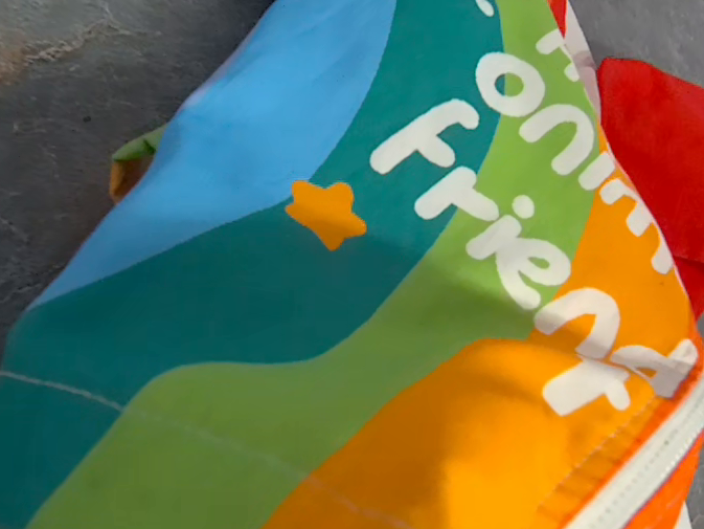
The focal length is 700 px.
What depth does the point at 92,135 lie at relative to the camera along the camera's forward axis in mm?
214

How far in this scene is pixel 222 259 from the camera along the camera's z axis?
0.160 metres

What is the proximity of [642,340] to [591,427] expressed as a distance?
64 mm

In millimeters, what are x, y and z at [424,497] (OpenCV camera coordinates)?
(10, 31, 99)

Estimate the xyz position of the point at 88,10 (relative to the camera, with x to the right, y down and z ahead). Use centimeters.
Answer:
(-7.9, -7.2, 22.0)

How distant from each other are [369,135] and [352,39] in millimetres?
32

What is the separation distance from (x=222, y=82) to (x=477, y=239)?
83 mm

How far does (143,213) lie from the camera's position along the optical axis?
16.3 centimetres

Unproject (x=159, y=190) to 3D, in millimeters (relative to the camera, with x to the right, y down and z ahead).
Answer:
(-45, -16, 170)

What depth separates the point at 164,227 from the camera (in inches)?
6.40

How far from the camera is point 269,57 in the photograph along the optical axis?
0.685ft

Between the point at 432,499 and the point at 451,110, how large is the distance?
0.140 m

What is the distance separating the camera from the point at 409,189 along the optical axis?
201 millimetres

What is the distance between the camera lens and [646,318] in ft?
0.640

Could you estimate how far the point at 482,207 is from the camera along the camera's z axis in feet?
0.663

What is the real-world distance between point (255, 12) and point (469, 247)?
0.418 feet

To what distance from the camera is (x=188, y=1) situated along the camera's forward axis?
245mm
